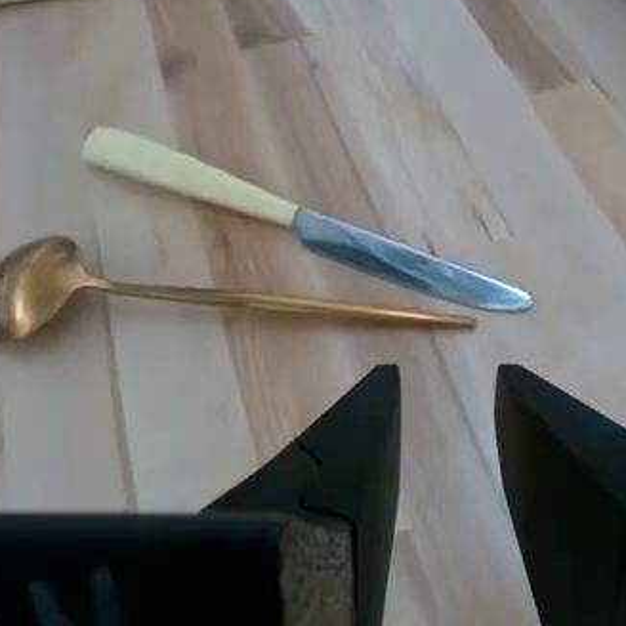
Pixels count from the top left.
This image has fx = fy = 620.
Is the handle @ [119, 151]'s center x pixel coordinate greater than the silver knife blade @ [352, 245]'s?
(1) no (2) yes
1
If you crop this photo a little at a time from the bottom edge, which of the handle @ [119, 151] or the silver knife blade @ [352, 245] gets cut off first?
(1) the silver knife blade (2) the handle
1
Would a gripper moving from the handle @ [119, 151] to the silver knife blade @ [352, 245] need to go rightward in the frame?
(1) yes (2) no
1
